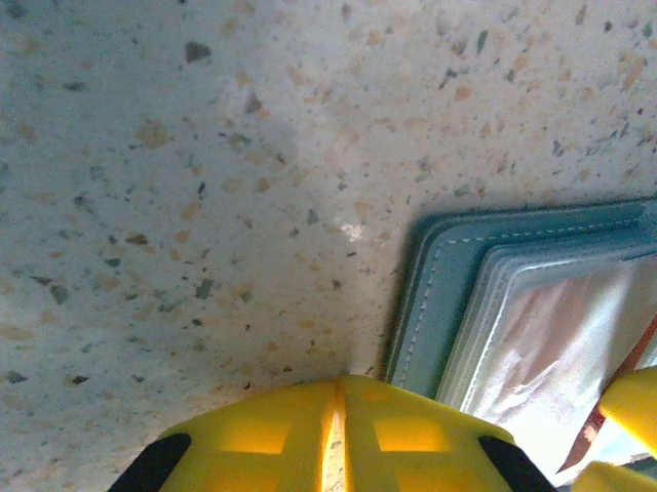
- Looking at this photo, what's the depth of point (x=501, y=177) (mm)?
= 76
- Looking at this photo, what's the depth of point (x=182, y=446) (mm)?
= 60
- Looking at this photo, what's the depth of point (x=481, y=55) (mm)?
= 62
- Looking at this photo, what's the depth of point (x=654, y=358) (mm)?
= 114
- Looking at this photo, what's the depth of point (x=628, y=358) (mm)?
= 106
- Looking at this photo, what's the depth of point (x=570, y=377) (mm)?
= 99
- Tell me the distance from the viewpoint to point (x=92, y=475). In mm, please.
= 77
